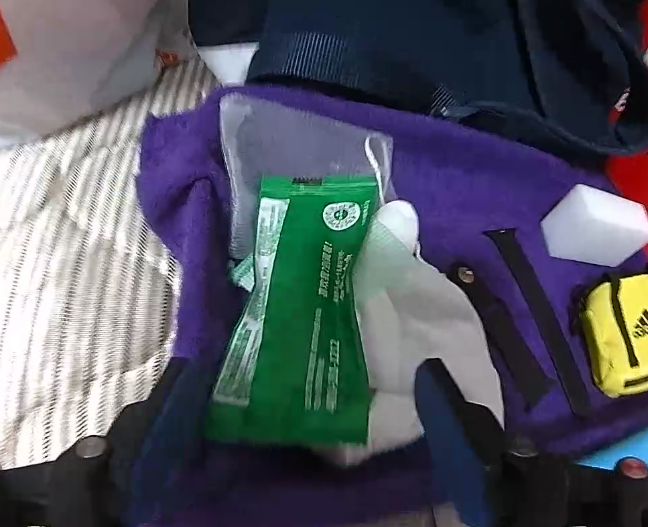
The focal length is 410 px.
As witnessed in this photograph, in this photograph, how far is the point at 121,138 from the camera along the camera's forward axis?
0.735ft

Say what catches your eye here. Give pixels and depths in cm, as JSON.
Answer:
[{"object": "green packet", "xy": [298, 316], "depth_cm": 14.8}]

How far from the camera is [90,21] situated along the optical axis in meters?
0.165

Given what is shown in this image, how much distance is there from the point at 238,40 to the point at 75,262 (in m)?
0.167

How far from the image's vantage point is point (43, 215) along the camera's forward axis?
18.3 cm

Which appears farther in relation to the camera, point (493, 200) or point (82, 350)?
point (493, 200)

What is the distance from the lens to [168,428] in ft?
0.276

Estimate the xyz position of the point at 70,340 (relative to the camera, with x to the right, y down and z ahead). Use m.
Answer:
(-0.113, 0.035, 0.157)

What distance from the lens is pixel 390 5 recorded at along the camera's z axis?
0.243 meters

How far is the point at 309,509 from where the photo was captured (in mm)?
139

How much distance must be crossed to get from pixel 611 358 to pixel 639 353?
0.036 meters

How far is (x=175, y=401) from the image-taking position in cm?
9.0

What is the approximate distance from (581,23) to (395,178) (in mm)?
206

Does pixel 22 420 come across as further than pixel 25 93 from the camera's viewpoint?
No

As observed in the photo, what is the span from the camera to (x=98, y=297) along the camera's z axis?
17.1 centimetres

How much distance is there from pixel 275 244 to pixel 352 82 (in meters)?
0.116

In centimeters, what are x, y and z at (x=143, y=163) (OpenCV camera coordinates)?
(-10.3, -5.7, 21.5)

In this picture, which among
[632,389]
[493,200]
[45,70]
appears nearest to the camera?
[45,70]
